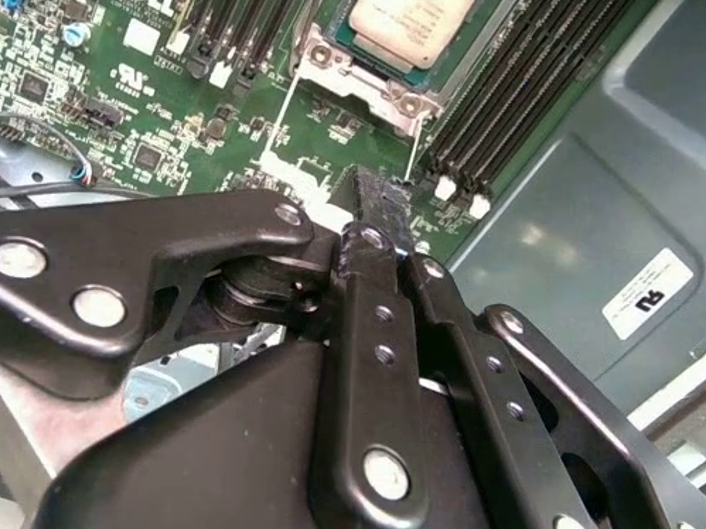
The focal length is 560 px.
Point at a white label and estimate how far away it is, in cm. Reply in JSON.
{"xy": [664, 276], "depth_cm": 17.6}
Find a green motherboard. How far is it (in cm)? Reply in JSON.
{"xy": [152, 26], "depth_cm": 24.1}
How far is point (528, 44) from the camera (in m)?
0.244
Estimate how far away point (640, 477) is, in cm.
9.0
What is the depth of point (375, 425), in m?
0.069
